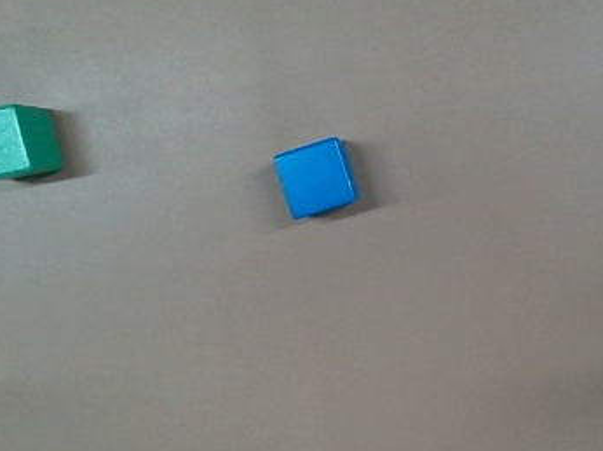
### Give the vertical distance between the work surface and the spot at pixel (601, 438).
Its height is 0.0 cm.

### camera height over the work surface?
The camera is at 55.4 cm.

